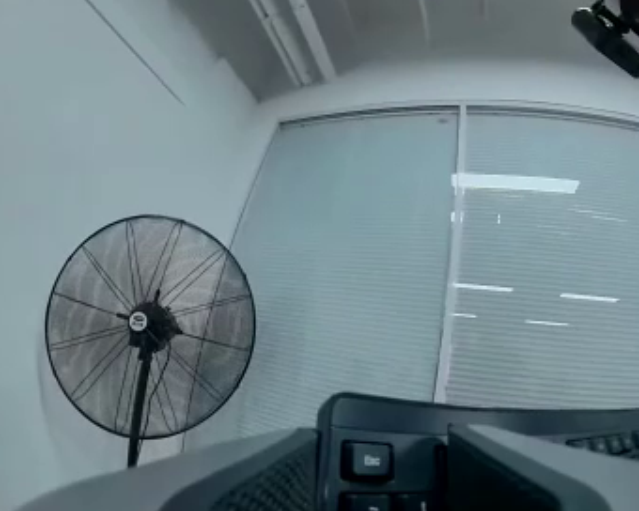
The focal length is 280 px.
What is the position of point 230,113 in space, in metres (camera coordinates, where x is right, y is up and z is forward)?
(-0.458, 0.708, 1.389)

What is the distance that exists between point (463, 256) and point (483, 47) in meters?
1.115

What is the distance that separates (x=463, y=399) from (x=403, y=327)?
29.6 cm

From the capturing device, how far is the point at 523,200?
0.823 m

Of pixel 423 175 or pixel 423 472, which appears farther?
pixel 423 175

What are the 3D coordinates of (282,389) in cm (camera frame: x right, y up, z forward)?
(-14.5, -47.7, 96.1)

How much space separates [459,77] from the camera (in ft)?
3.572

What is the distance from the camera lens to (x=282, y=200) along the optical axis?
124.6 cm

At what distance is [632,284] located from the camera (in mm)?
567

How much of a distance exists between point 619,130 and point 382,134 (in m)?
0.997

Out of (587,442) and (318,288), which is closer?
(587,442)

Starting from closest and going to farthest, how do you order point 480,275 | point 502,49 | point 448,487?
point 448,487, point 480,275, point 502,49

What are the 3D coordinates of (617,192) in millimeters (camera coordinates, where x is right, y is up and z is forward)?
(1030, 273, 671)

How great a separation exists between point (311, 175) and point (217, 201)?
0.451 metres

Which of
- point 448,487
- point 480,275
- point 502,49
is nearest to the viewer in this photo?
point 448,487

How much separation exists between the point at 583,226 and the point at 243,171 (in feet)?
4.794

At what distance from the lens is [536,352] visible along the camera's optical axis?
65.3cm

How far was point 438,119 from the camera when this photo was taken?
1068mm

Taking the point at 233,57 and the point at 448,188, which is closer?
the point at 448,188

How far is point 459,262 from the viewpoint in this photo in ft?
2.791

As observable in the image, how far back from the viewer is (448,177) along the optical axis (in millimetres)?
967

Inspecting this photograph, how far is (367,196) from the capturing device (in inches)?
42.48

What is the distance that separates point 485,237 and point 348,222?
49.9cm
